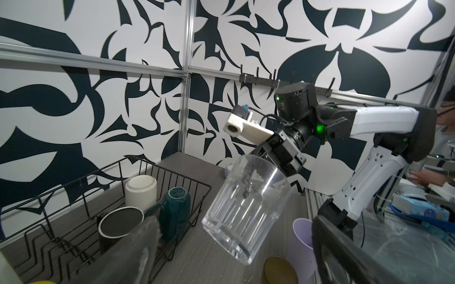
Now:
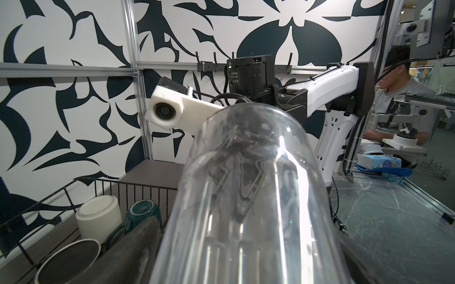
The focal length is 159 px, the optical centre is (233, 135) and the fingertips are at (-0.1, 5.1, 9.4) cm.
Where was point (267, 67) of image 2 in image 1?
[309, 94]
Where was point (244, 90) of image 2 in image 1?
[289, 114]
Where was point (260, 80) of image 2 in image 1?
[302, 106]
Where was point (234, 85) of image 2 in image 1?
[281, 111]
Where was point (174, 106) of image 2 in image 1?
[237, 128]
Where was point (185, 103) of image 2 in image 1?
[244, 127]
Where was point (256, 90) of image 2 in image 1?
[299, 114]
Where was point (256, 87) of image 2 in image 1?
[299, 113]
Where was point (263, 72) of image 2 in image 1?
[305, 99]
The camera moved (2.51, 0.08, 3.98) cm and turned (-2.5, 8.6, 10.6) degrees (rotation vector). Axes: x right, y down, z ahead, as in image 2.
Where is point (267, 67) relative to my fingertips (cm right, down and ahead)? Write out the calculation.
Match in image 1: (309, 94)
Lens distortion: small, but non-square pixels can throw off triangulation
Depth: about 22.8 cm
Right of the camera: about 4.9 cm
Down from the camera: about -9.2 cm
Offset = (right, down, depth) - fingertips = (4.9, -9.2, 22.8) - (-0.1, 5.1, 9.4) = (5.0, -14.3, 13.4) cm
Between the fingers? no
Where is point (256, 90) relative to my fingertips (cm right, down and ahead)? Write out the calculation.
Match in image 1: (299, 114)
Lens distortion: small
With the camera's turn undone = (299, 114) rotated by (2.5, -8.6, -10.6) degrees = (268, 99)
Parallax in x = 268 - 256 = 12 px
Pixels from centre = 268 - 233 = 35 px
Depth = (focal length * move right - pixels from centre * move ahead) / parallax = (159 * 2.51 - 35 * 3.98) / 12 = (399.09 - 139.3) / 12 = 259.79 / 12 = 21.6 cm
Right of the camera: about 3.2 cm
Down from the camera: about -5.9 cm
Offset = (right, down, depth) - fingertips = (3.2, -5.9, 21.6) - (-0.1, 5.1, 9.4) = (3.3, -11.0, 12.2) cm
Between the fingers? no
